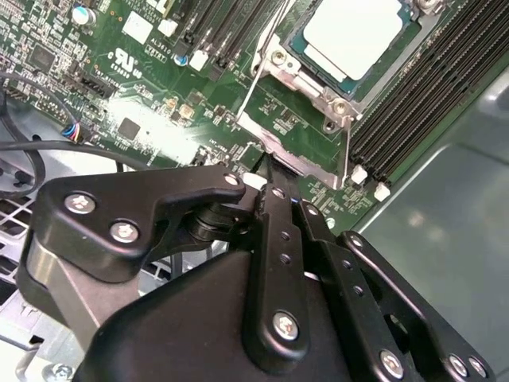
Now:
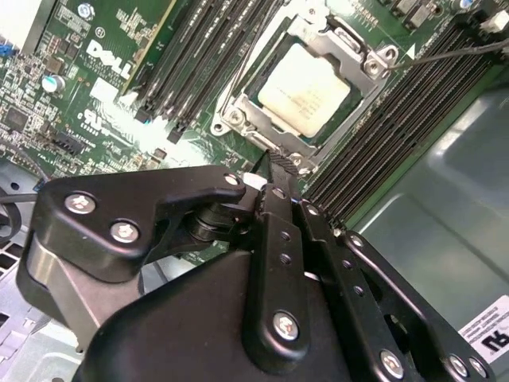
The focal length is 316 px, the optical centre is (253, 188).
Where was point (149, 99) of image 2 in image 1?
[188, 33]
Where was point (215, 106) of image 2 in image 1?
[255, 45]
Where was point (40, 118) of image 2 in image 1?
[67, 58]
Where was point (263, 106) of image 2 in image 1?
[308, 44]
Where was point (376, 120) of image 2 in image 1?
[426, 62]
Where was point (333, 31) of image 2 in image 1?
out of view
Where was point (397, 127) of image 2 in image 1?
[447, 70]
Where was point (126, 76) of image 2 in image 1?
[162, 10]
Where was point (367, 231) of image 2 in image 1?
[411, 186]
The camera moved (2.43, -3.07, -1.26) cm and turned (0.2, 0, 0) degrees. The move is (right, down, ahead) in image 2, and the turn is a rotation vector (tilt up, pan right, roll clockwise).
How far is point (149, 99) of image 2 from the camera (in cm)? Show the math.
Match in image 1: (188, 33)
Lens distortion: small
Without the rotation = (188, 33) rotated by (-0.2, 0, 0) degrees = (188, 34)
Shift in y = 34 - 99 = -65 px
Pixels from centre = 34 - 188 = -154 px
Depth = (focal length · move down - pixels from centre · move ahead) / shift = (316 · (-3.07) - (-154) · (-1.26)) / (-65) = (-970.12 - 194.04) / (-65) = -1164.16 / (-65) = 17.9 cm
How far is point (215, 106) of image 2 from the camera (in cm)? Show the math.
Match in image 1: (255, 45)
Lens distortion: small
Without the rotation = (255, 45) rotated by (-0.2, 0, 0) degrees = (255, 46)
Shift in y = 46 - 106 = -60 px
Pixels from centre = 46 - 188 = -142 px
Depth = (focal length · move down - pixels from centre · move ahead) / shift = (316 · (-3.07) - (-142) · (-1.26)) / (-60) = (-970.12 - 178.92) / (-60) = -1149.04 / (-60) = 19.2 cm
